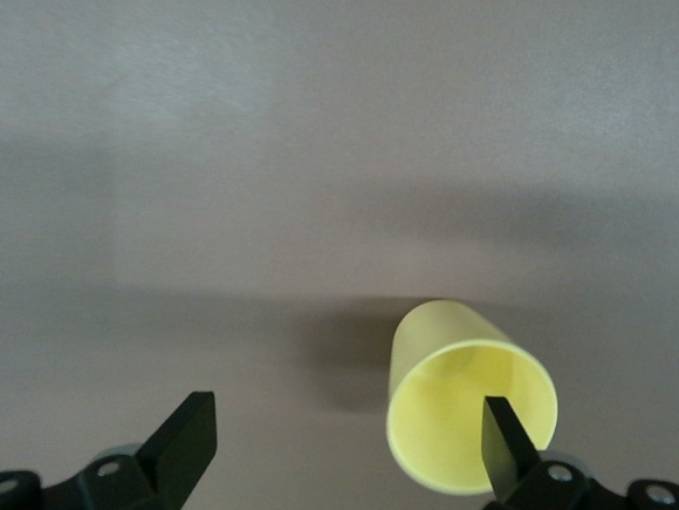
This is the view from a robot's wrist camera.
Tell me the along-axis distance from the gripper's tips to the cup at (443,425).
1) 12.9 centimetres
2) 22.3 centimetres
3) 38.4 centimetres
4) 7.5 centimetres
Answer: 4
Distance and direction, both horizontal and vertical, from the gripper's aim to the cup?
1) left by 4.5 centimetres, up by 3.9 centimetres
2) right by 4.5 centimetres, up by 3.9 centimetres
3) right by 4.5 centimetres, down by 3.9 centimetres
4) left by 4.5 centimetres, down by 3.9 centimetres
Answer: 3
